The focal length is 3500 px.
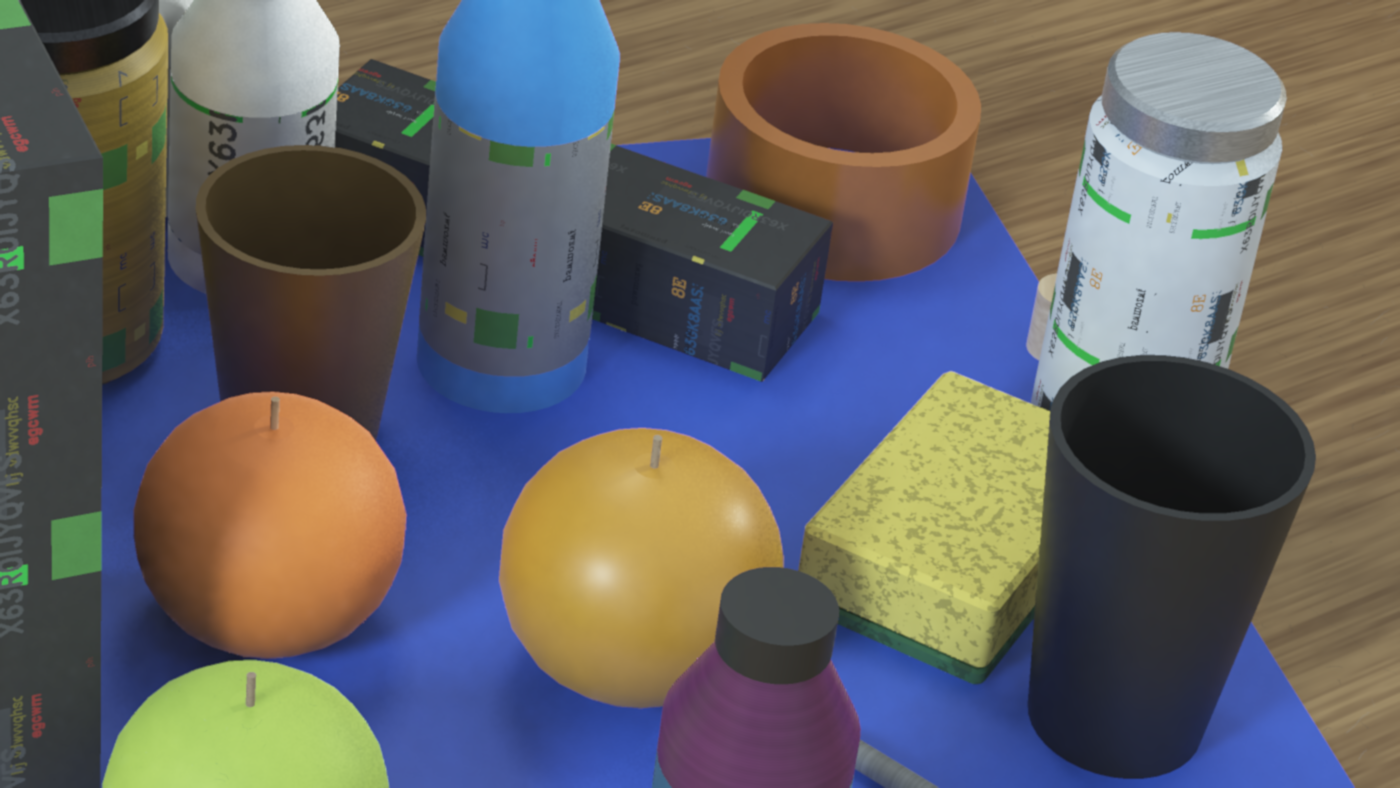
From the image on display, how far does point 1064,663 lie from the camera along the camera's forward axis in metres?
1.01

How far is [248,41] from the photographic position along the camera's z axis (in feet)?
3.66

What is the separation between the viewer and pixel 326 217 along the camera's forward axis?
3.623ft

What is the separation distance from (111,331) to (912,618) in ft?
0.89

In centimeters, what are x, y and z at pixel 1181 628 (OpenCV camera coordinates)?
(13.5, 6.6, 98.4)

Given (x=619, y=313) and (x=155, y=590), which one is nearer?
(x=155, y=590)

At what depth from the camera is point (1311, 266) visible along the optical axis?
1255 millimetres

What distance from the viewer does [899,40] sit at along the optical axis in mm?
1255

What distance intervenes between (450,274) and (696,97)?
218mm

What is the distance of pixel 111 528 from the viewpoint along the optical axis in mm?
1070

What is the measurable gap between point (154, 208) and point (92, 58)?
6.9 cm

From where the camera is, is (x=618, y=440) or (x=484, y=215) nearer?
(x=618, y=440)

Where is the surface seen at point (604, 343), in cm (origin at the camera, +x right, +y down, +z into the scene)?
(-3.2, -1.7, 117.2)

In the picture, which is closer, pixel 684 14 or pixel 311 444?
pixel 311 444

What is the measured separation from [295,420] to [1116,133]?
268 mm

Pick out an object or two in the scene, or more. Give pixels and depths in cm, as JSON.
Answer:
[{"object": "sponge", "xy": [940, 530], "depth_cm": 106.1}, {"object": "cup", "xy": [1148, 569], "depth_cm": 97.0}]

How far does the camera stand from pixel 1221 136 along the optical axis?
1053 millimetres

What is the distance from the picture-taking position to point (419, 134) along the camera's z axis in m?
1.19
